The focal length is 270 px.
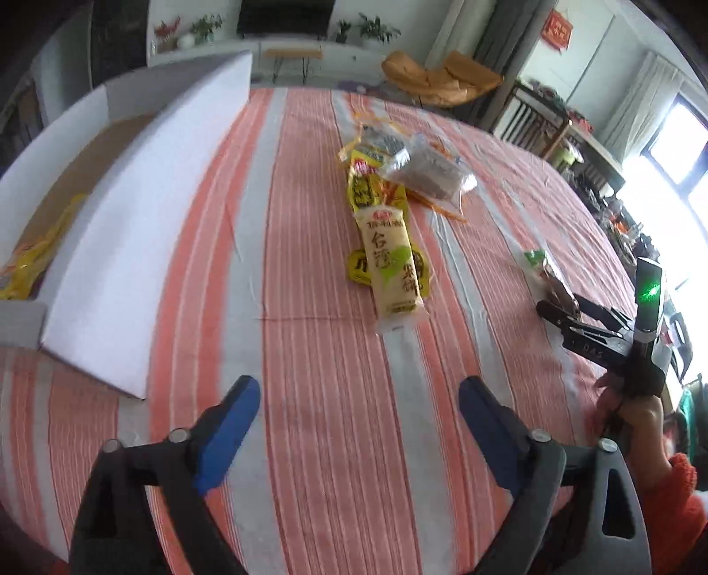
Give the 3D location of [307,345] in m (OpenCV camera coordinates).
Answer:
(-0.034, 0.028, 0.184)

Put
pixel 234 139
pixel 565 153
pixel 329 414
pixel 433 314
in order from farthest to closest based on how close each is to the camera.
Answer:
pixel 565 153
pixel 234 139
pixel 433 314
pixel 329 414

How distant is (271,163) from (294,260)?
0.15 meters

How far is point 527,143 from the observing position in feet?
5.41

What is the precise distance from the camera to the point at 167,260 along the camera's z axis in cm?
17.7

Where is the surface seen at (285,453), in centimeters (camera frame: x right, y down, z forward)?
(-4.4, 9.1, 14.5)

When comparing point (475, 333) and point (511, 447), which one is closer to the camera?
point (511, 447)

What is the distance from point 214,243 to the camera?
205 mm

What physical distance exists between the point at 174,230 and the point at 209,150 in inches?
4.84

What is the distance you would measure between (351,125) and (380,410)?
0.40 meters

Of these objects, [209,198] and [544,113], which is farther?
[544,113]

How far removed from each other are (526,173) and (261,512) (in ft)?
2.35

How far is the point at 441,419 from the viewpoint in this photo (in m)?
0.18

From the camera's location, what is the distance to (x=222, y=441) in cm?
7.4

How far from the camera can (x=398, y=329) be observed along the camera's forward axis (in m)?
0.21

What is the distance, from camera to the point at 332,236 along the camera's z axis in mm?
237

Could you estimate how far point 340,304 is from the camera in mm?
205

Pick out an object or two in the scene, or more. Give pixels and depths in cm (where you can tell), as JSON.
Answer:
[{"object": "clear crinkly bag", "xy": [425, 173]}, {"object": "white box", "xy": [146, 221], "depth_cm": 13.4}, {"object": "long cream packet", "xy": [392, 261], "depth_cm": 20.4}]
